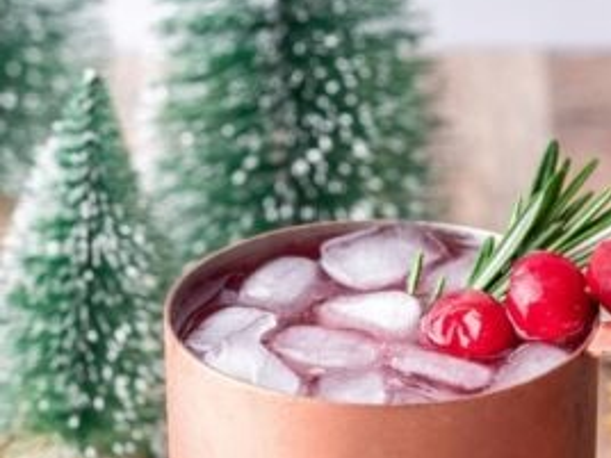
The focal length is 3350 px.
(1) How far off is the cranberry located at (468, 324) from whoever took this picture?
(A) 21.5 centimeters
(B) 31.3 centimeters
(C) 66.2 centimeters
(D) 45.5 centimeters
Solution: C
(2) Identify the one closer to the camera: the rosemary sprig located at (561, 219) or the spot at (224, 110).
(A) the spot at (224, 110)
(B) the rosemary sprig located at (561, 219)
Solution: B
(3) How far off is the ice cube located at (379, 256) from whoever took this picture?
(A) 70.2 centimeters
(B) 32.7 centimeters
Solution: A
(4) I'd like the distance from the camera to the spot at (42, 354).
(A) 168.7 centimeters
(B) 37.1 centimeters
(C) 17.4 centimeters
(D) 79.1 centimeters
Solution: D
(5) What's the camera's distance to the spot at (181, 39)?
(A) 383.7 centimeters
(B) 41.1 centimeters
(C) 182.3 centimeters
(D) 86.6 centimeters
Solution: D
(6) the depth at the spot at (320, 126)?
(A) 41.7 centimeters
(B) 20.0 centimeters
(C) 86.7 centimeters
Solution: C
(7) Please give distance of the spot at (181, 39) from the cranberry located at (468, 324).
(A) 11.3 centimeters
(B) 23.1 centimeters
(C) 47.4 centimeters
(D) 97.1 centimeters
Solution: B
